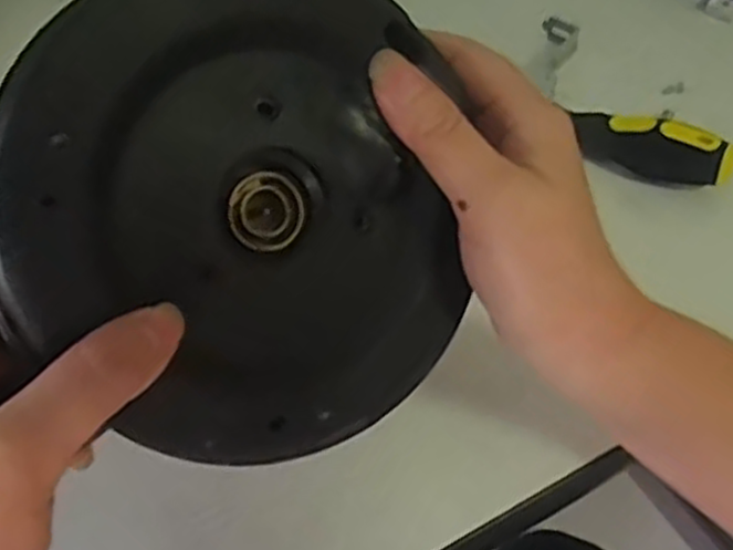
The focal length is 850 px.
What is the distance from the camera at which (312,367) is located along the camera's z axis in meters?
0.267

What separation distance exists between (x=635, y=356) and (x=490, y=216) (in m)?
0.068

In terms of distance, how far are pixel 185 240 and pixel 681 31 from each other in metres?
0.404

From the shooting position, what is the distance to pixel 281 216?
0.870ft

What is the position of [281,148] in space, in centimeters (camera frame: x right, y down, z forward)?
(-2.6, -3.9, 26.2)

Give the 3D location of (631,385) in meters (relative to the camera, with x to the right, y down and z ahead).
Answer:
(0.085, 0.035, 0.268)

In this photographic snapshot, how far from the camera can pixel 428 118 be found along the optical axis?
0.258m

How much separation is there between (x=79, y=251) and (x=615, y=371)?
16.3 cm

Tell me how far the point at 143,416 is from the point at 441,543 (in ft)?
0.453

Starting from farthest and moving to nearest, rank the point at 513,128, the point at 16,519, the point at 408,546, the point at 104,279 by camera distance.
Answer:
the point at 408,546 > the point at 513,128 > the point at 104,279 > the point at 16,519

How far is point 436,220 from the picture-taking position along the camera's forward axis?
0.913 feet

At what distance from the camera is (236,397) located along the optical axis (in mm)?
255

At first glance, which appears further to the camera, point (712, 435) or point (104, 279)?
point (712, 435)

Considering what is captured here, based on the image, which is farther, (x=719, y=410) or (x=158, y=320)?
(x=719, y=410)

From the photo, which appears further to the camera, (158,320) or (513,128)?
(513,128)

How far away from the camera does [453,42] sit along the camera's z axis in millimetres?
284

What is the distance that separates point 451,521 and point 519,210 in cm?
14.1

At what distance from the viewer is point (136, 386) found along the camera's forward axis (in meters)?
0.223

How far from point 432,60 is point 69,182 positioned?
0.119m

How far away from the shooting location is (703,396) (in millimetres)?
275

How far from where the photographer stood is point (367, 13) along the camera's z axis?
0.852 feet

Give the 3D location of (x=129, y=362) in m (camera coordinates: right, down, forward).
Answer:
(-0.061, 0.023, 0.225)

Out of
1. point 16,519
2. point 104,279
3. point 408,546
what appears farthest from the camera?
point 408,546
